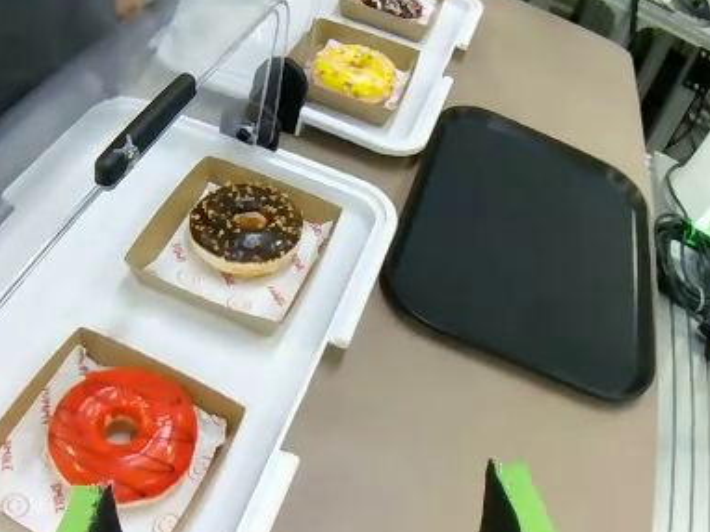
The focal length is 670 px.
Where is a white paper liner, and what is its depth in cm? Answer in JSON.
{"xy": [23, 486], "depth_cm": 40.1}
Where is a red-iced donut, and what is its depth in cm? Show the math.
Position in the image: (129, 402)
Endpoints: (56, 407), (190, 458)
Span in pixels = √((190 - 56)² + (458 - 407)²) = 143 px
Real span ≈ 9.1 cm
Depth = focal length × real span / span in pixels = 670 × 9.1 / 143 = 42.6 cm
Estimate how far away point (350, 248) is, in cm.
57.5
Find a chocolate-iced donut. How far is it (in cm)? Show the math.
Position in the image: (246, 226)
Endpoints: (190, 229), (302, 229)
Span in pixels = 302 - 190 = 112 px
Real span ≈ 9.0 cm
Depth = focal length × real span / span in pixels = 670 × 9.0 / 112 = 53.8 cm
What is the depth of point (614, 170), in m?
0.71
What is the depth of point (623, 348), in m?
0.56
